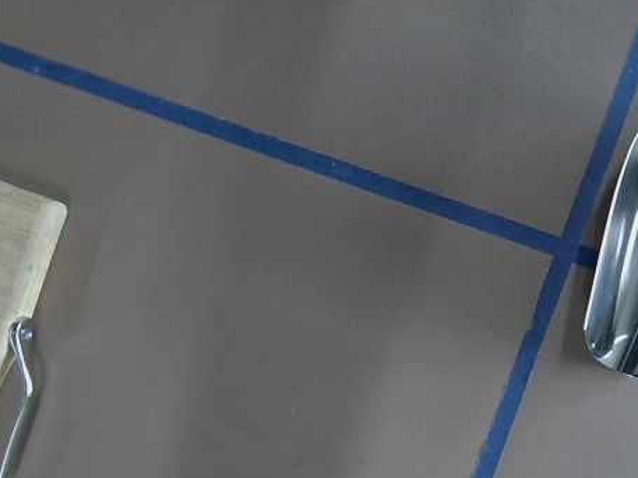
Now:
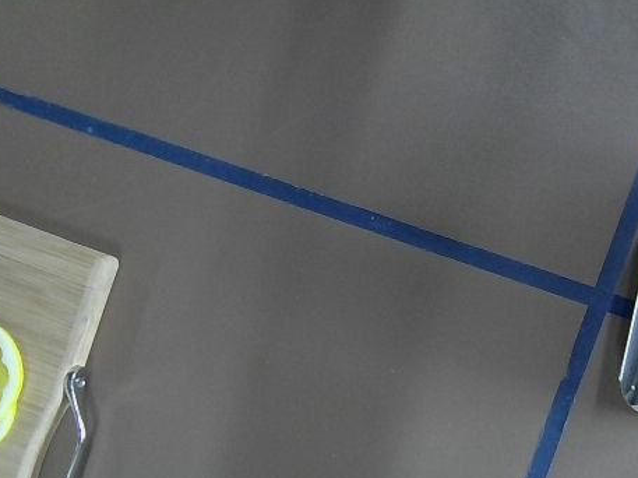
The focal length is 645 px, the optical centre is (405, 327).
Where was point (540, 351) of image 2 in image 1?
[505, 303]
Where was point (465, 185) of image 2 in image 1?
[429, 131]
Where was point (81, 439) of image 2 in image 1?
[28, 394]
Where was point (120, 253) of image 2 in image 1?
[68, 199]
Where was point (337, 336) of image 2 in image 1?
[297, 287]
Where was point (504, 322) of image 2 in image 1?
[469, 273]
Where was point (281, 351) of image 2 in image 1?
[238, 302]
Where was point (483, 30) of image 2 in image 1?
out of view
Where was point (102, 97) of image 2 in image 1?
[48, 34]
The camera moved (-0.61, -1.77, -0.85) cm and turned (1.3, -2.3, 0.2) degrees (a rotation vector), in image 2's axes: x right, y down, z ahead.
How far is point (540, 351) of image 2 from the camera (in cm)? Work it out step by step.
Same point in image 1: (505, 303)
Lens distortion: small
Corrected for the turn = (505, 303) rotated by (-1.3, 2.3, -0.2) degrees = (532, 317)
Parallax in y = 317 − 351 = -34 px
Pixels from centre = 317 − 327 = -10 px
Depth = (focal length × move down − pixels from centre × move ahead) / parallax = (645 × (-1.77) − (-10) × (-0.85)) / (-34) = (-1141.65 − 8.5) / (-34) = -1150.15 / (-34) = 33.8 cm
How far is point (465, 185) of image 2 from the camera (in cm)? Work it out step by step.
Same point in image 1: (429, 131)
Lens distortion: small
Corrected for the turn = (429, 131) rotated by (-1.3, 2.3, -0.2) degrees = (454, 146)
Parallax in y = 146 − 185 = -39 px
Pixels from centre = 146 − 327 = -181 px
Depth = (focal length × move down − pixels from centre × move ahead) / parallax = (645 × (-1.77) − (-181) × (-0.85)) / (-39) = (-1141.65 − 153.85) / (-39) = -1295.5 / (-39) = 33.2 cm
